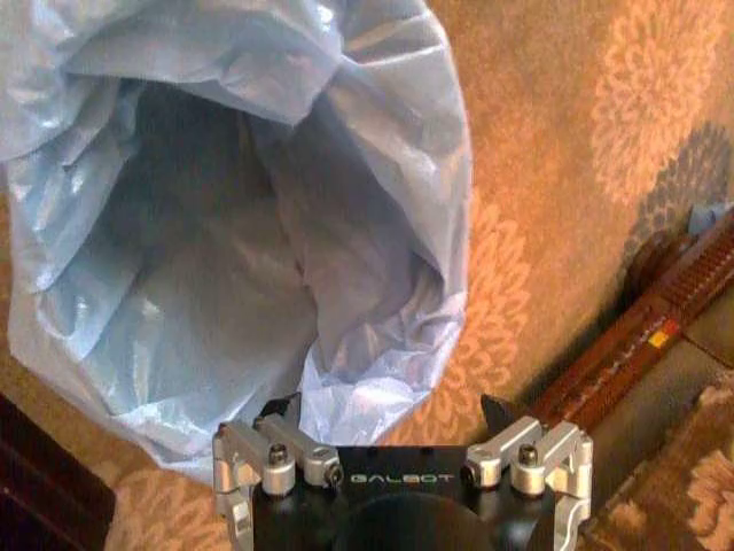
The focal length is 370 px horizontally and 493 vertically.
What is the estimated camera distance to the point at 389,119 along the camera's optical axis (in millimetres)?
194

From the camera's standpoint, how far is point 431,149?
0.674 feet

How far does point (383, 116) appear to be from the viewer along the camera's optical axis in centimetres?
19.3

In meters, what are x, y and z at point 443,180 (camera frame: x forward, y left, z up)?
(0.211, -0.041, 0.044)

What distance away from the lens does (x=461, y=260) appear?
23.6 cm

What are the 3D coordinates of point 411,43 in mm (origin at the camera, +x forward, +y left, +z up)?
(179, -20, 87)

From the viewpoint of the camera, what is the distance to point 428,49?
184 mm

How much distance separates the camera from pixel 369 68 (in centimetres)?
17.7

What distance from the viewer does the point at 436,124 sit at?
0.660 feet

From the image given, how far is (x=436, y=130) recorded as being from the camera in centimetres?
20.3

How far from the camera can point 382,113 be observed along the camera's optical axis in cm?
19.2
